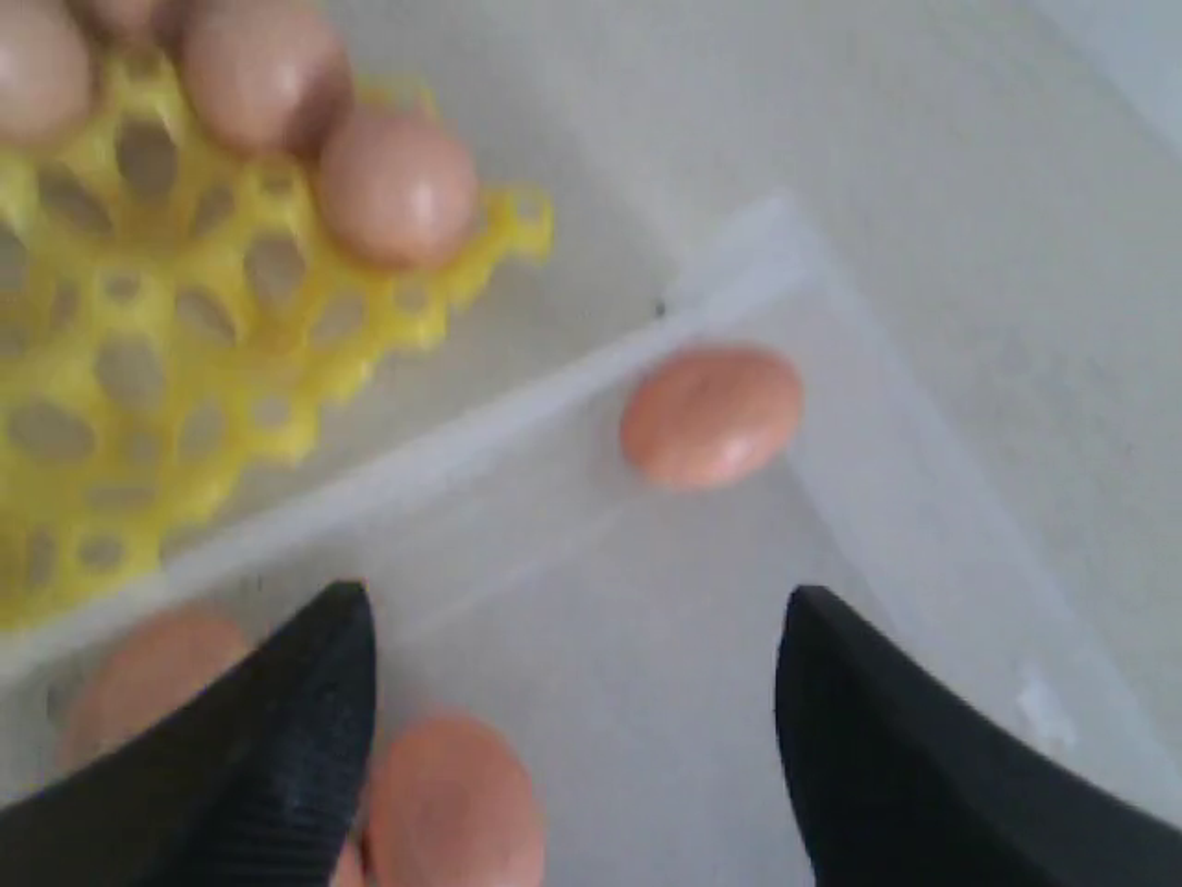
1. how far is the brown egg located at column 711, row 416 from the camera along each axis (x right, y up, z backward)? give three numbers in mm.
(35, -3, -252)
